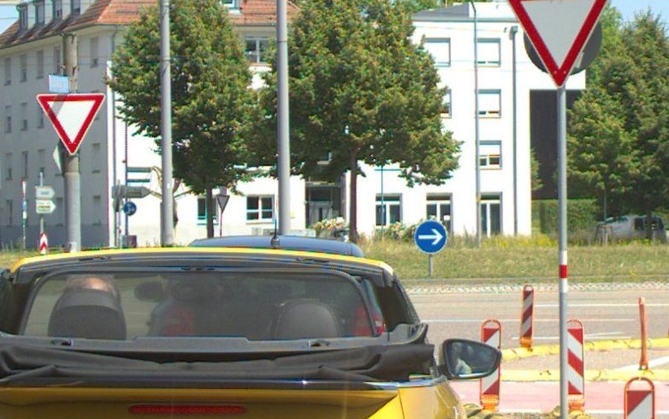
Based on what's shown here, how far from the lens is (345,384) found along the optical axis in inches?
299

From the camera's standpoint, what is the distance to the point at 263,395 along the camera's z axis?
7.65 meters

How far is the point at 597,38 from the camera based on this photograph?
21497 mm

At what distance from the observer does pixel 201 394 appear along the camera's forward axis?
7569mm

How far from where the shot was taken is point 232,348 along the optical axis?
8.63 meters

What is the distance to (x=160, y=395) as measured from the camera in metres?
7.56

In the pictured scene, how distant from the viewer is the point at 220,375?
7608 millimetres

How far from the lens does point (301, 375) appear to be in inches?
302

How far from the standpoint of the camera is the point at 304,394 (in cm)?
761
